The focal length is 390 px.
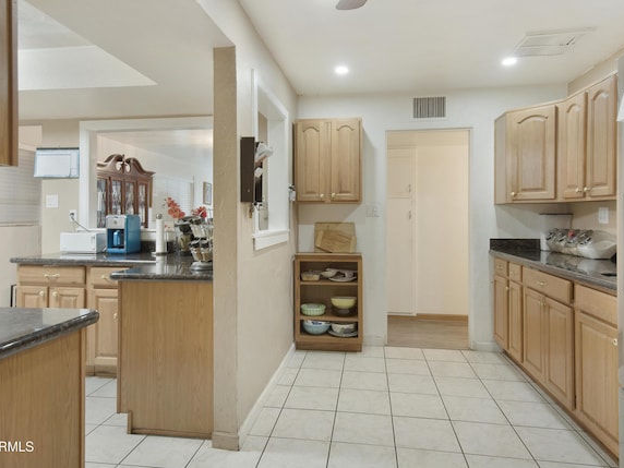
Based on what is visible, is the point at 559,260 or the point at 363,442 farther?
the point at 559,260

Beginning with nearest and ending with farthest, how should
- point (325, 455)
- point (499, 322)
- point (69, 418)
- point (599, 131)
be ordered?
point (69, 418) < point (325, 455) < point (599, 131) < point (499, 322)

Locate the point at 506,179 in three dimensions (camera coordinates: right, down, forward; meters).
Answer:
(1.69, -0.47, 3.46)

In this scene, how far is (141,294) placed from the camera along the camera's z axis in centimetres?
217

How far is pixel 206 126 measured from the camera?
11.8 feet

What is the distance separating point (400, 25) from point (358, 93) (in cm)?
130

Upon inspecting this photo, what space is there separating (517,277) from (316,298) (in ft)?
5.94

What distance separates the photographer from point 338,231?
3.89m

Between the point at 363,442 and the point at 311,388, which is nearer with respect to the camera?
the point at 363,442

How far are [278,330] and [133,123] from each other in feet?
7.72

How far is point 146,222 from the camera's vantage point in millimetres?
4076

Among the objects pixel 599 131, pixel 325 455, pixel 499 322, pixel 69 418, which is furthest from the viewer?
pixel 499 322

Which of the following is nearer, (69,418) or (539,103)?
(69,418)

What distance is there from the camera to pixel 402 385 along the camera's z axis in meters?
2.92

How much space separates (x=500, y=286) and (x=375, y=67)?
2.18m

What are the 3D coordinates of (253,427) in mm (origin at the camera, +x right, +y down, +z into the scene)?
(-346, 1141, 2318)

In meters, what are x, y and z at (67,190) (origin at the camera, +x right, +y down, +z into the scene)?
(-2.32, -0.41, 3.68)

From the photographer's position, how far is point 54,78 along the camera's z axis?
9.54 ft

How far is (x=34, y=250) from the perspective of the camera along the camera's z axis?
165 inches

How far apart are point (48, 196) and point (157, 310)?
7.80ft

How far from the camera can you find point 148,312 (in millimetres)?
2178

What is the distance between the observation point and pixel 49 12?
70.8 inches

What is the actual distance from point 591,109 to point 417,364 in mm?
2278
